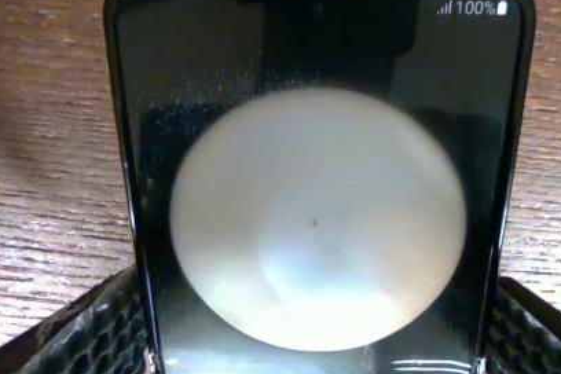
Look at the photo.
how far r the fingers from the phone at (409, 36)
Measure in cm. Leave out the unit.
5.8

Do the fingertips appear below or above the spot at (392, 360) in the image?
above

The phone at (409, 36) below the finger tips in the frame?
no

